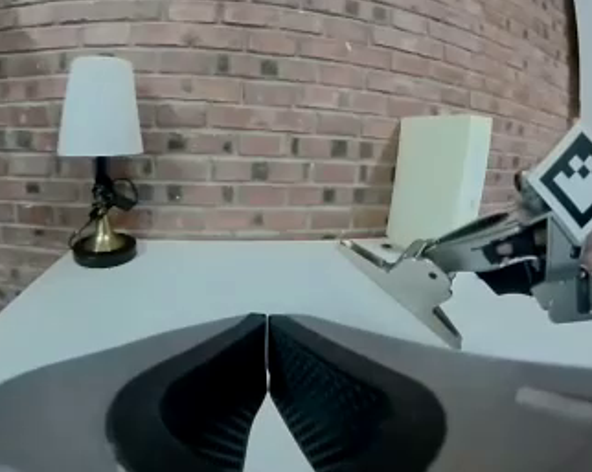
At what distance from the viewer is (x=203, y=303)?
0.421 meters

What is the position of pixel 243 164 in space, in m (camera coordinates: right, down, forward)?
(-0.117, -0.159, 0.595)

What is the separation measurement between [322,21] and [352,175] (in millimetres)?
383

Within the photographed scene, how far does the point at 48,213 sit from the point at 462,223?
898mm

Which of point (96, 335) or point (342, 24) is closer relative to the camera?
point (96, 335)

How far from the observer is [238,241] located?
0.653 metres

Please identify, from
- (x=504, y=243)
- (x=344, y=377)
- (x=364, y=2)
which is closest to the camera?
(x=344, y=377)

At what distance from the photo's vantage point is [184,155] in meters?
0.551

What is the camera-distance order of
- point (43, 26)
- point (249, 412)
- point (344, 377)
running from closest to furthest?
point (344, 377)
point (249, 412)
point (43, 26)

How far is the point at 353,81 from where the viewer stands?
596 millimetres

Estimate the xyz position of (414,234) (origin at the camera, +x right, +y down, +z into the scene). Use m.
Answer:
(0.279, 0.001, 0.640)

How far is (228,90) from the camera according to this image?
0.528 meters

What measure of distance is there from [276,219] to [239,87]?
320 mm

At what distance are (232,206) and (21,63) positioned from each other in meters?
0.607

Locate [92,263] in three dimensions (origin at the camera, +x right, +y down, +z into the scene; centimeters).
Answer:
(-36.8, 6.4, 43.9)

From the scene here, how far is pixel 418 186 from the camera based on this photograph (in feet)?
2.032

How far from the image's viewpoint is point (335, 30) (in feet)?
1.766

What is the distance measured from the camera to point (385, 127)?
0.661 metres

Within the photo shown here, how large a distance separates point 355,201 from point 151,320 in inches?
21.26

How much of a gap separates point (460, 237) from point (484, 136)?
1.111 ft

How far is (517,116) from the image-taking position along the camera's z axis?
793 mm

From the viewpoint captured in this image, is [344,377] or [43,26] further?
[43,26]

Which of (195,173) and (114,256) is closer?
(114,256)
